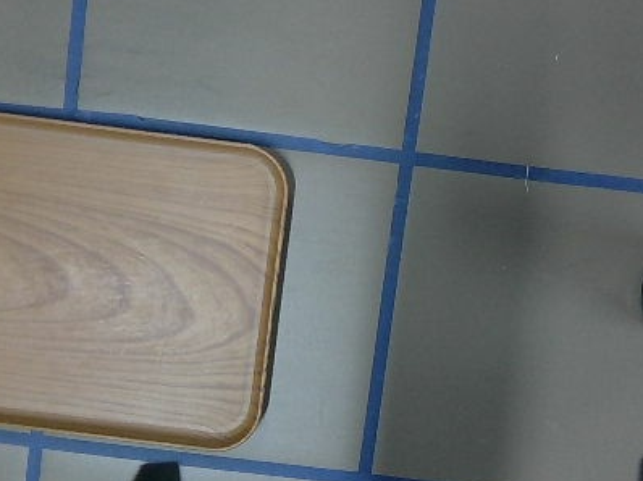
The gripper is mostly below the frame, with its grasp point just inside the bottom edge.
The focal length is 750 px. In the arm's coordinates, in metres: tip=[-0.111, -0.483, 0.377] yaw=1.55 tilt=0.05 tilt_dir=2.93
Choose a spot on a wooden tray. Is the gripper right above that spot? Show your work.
Wooden tray: pixel (54, 275)
Going straight down, the gripper lands at: (360, 256)
Gap right in the image ≈ -0.221 m
Gap up in the image ≈ -0.012 m
Image right, in the arm's axes = (cos(yaw), sin(yaw)) = (cos(1.55), sin(1.55)) = (0.021, 1.000)
Image up, in the arm's axes = (-sin(yaw), cos(yaw)) = (-1.000, 0.021)
Move = gap right · image right + gap up · image up = -0.221 · (0.021, 1.000) + (-0.012) · (-1.000, 0.021) = (0.007, -0.221) m
Goal = tip + move = (-0.111, -0.483) + (0.007, -0.221) = (-0.104, -0.704) m
Distance to move = √(0.007² + (-0.221)²) = 0.221 m
Lined up (within 0.02 m)? 0.221 ≥ 0.02, so no
